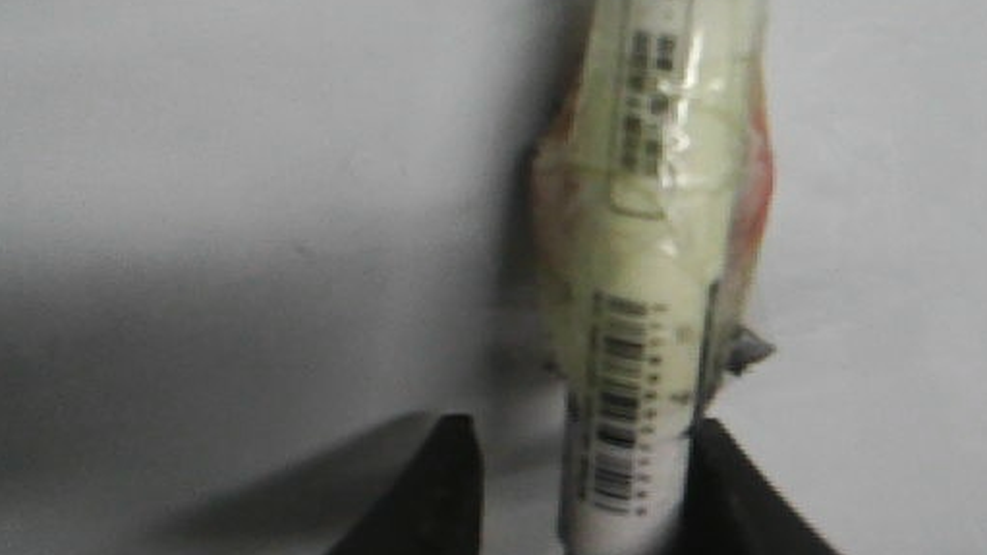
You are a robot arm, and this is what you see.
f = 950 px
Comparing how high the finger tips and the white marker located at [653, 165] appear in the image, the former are lower.
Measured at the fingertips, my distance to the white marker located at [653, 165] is 4.7 centimetres.
